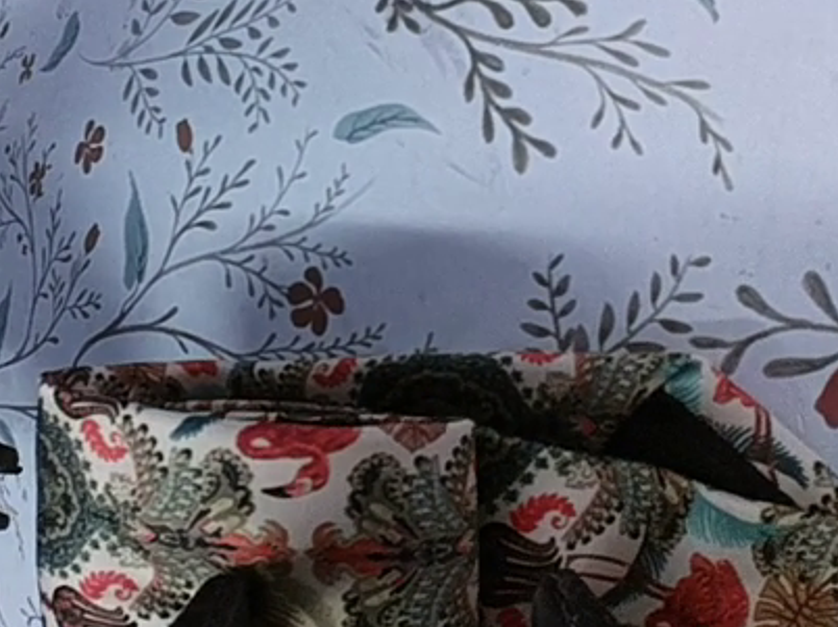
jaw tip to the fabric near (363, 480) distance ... 2.4 centimetres
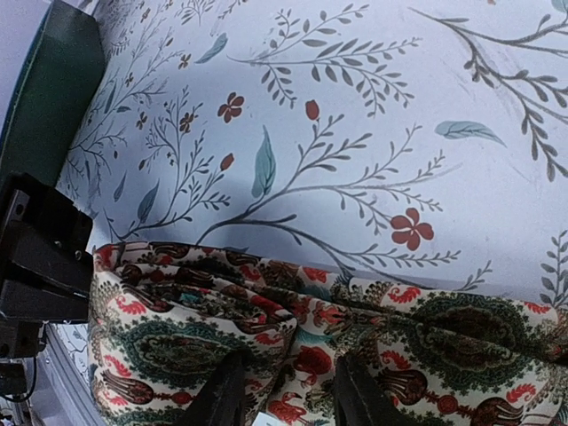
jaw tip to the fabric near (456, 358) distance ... 5.4 centimetres
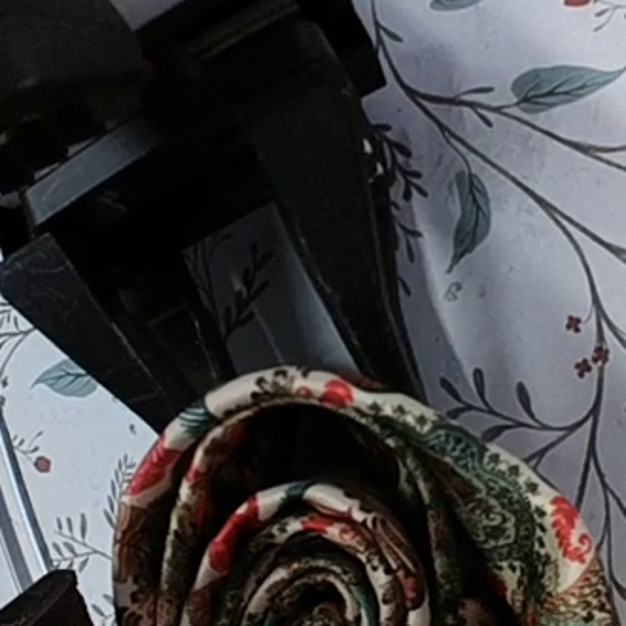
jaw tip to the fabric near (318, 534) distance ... 1.5 centimetres
